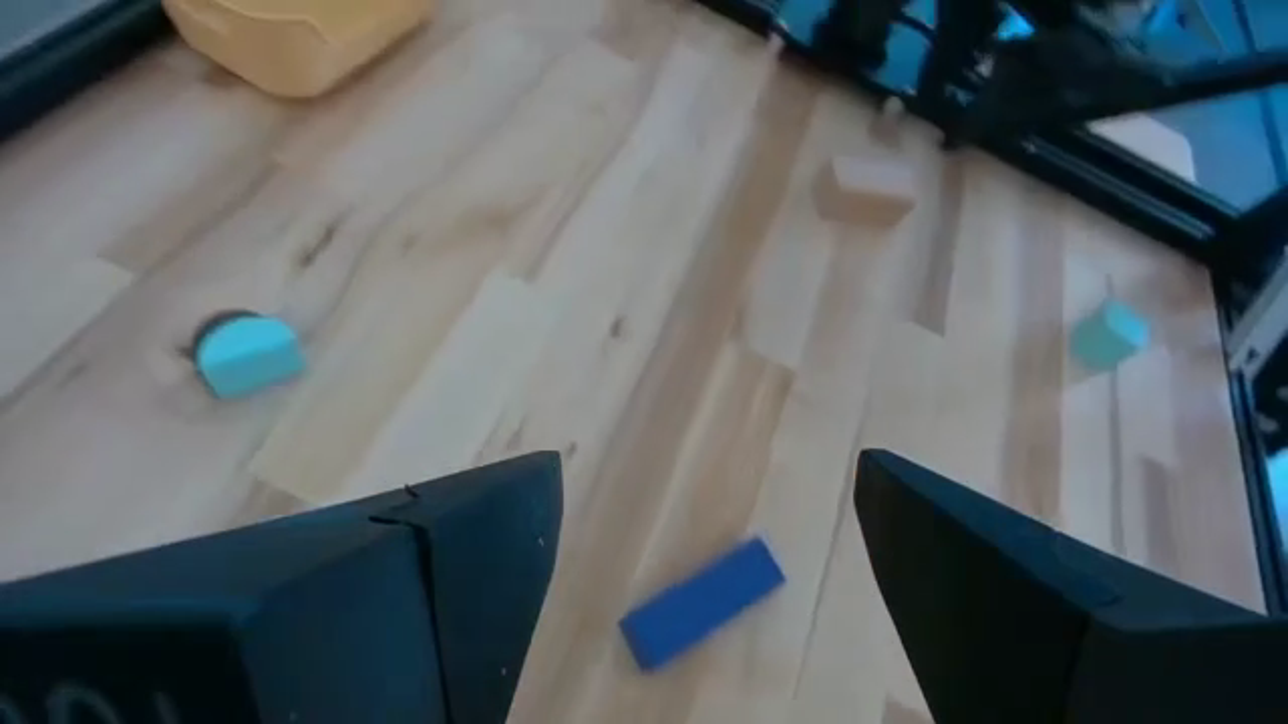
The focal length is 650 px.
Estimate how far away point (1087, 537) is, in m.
0.376
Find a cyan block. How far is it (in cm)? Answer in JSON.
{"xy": [1111, 334], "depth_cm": 43.5}
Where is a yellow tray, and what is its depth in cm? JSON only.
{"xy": [292, 43], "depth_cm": 33.5}
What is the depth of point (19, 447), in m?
0.254
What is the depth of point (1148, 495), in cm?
40.5
